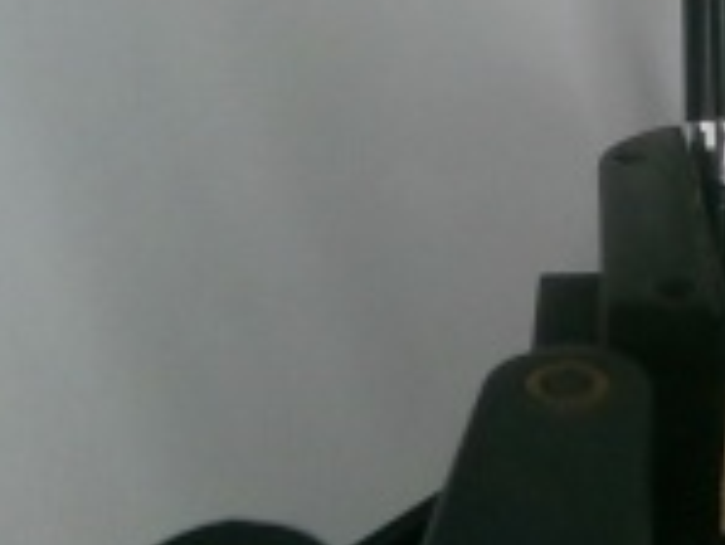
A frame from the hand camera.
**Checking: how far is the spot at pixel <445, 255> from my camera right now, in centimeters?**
14.6 centimeters

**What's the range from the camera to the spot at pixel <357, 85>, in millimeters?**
149 millimeters

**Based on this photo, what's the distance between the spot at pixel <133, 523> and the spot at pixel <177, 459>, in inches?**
0.4 inches

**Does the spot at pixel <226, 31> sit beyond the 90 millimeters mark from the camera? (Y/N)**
Y

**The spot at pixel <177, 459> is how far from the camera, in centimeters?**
15.9 centimeters

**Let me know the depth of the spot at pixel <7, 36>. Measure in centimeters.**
16.6 centimeters

